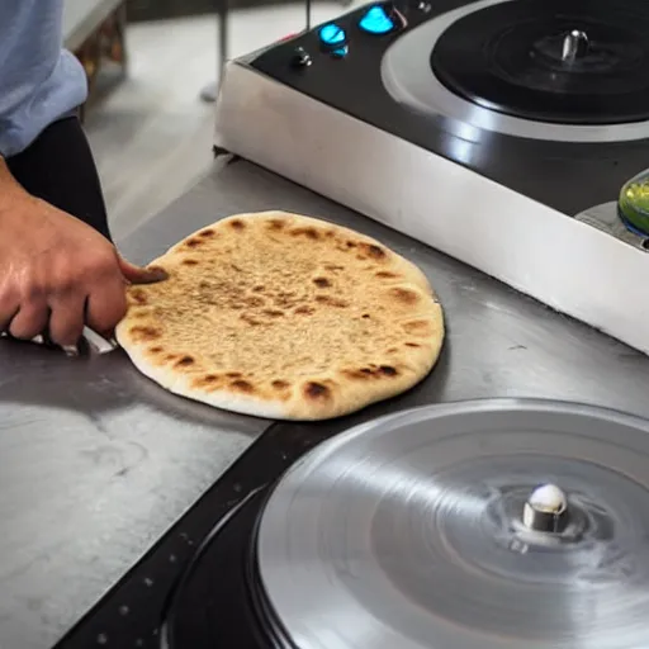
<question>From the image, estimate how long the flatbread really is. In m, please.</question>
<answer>approx. 0.24m</answer>
